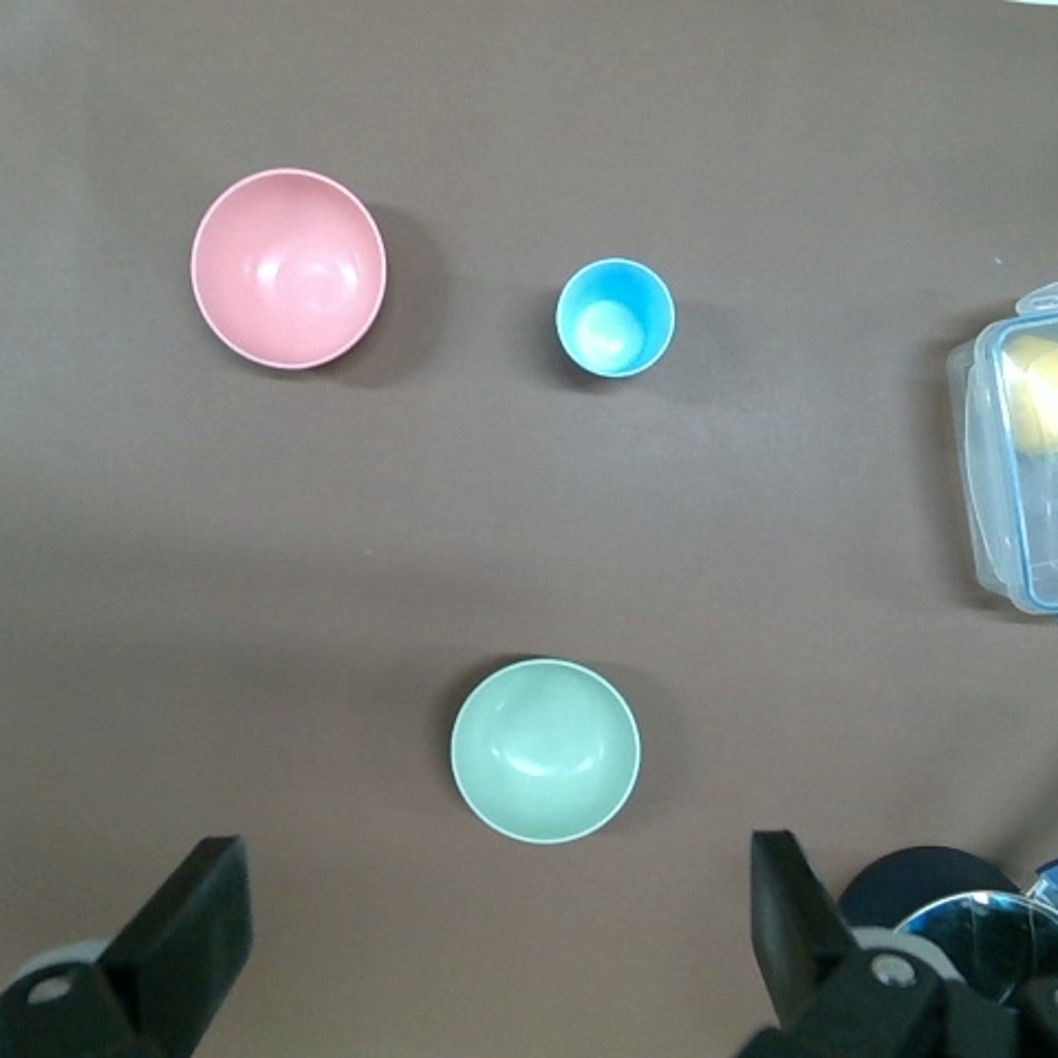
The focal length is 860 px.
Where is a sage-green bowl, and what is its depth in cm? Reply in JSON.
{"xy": [543, 752], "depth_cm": 65.3}
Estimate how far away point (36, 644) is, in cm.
65.6
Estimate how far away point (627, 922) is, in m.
0.67
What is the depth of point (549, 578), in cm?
65.1
